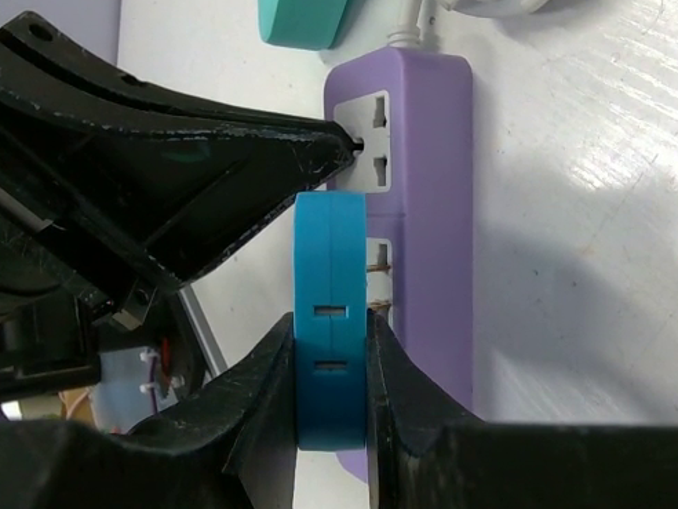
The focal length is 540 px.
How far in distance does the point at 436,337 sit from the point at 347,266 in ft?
0.250

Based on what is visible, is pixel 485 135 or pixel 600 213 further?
pixel 485 135

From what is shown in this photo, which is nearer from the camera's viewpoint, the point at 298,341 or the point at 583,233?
the point at 298,341

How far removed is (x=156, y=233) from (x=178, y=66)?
30.5 cm

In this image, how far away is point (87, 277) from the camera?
185mm

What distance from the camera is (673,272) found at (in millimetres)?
134

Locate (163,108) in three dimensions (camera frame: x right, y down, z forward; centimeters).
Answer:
(-6.0, -5.0, 18.8)

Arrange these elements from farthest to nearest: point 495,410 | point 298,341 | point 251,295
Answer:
point 251,295
point 495,410
point 298,341

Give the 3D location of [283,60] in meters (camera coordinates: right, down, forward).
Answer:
(-0.030, -0.106, 0.297)

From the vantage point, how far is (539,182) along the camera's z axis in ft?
0.543

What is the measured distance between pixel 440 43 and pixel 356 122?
1.71 inches

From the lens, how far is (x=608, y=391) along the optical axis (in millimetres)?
151

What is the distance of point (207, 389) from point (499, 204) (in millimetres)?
122

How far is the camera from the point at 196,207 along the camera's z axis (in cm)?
19.5

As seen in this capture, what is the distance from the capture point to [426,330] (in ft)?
0.599

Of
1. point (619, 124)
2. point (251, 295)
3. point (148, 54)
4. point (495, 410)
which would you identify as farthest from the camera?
point (148, 54)

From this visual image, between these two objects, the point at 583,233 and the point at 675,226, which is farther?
the point at 583,233

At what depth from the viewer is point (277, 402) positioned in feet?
0.282

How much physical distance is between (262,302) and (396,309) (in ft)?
0.583

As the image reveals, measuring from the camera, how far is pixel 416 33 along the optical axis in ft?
0.649

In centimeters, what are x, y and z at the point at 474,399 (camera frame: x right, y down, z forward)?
(4.9, 5.3, 19.6)

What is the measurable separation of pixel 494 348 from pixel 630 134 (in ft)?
0.269

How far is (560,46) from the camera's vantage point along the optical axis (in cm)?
15.6
